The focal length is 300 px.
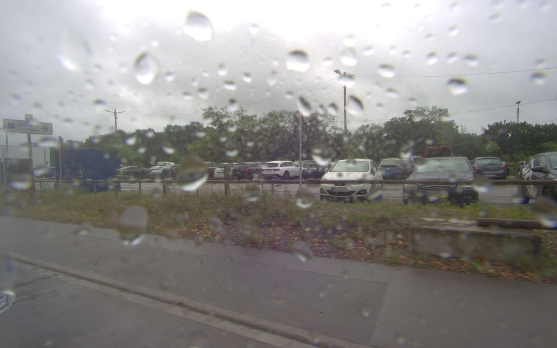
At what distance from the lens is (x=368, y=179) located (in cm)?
909

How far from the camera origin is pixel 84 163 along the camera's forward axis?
15582mm

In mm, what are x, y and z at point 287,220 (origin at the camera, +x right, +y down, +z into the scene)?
(185, 953, 6405)

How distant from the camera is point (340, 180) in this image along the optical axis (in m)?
8.12

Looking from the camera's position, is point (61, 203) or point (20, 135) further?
point (20, 135)

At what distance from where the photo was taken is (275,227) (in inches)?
251

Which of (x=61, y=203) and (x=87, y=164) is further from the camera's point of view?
(x=87, y=164)

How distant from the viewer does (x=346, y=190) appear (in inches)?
352

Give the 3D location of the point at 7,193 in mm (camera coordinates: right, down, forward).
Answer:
(-11895, 812, 13177)

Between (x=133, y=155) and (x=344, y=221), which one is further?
(x=133, y=155)

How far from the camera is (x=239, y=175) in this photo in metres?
23.8

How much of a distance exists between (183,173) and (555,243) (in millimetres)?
26696

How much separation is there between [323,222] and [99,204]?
7.07m

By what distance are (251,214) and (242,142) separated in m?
2.73

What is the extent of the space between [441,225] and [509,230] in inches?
33.4

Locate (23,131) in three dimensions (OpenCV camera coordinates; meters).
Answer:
(-10.36, -1.65, 12.22)

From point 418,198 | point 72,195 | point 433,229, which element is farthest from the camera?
point 72,195

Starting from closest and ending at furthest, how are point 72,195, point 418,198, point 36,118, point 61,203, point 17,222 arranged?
point 418,198 < point 17,222 < point 61,203 < point 72,195 < point 36,118

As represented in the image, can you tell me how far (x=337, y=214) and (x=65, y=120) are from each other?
511 inches

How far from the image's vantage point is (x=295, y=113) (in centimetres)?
832

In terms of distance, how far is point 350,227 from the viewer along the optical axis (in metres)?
5.57

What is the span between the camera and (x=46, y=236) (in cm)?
672

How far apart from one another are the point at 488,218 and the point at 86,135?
15290 mm
